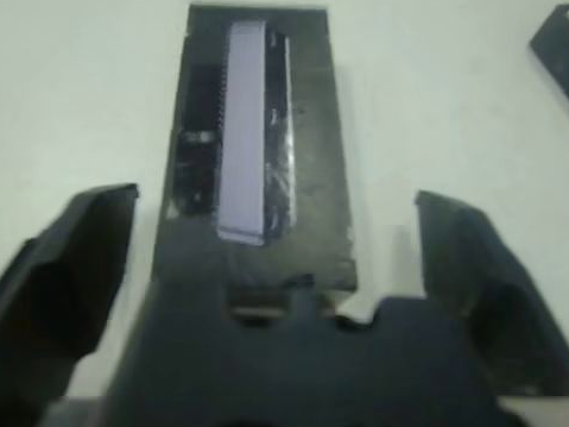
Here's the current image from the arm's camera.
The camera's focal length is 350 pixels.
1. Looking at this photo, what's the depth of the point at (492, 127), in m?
Close to 0.15 metres.
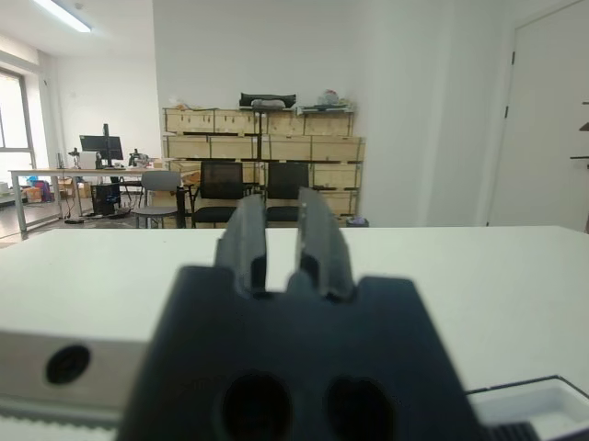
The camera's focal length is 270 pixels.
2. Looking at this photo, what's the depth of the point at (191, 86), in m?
Close to 2.68 metres.
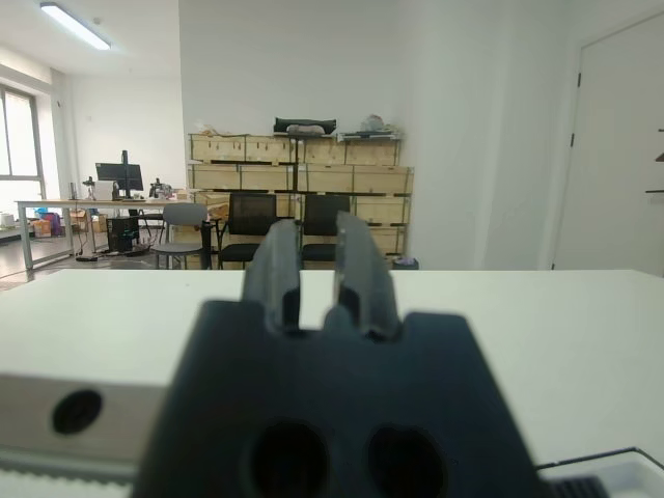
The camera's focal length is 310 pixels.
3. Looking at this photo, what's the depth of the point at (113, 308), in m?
Close to 0.47 metres.
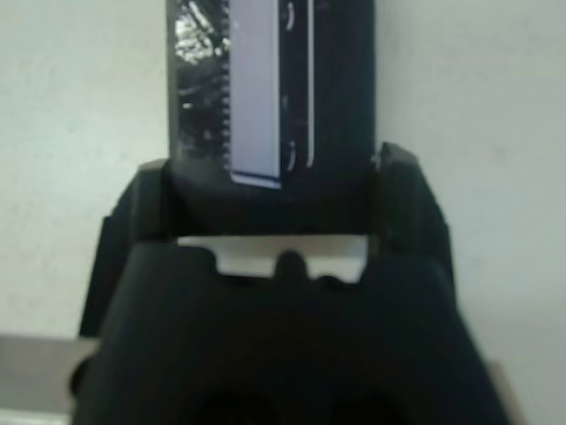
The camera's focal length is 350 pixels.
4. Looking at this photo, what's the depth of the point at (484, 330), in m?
Close to 0.12 metres.
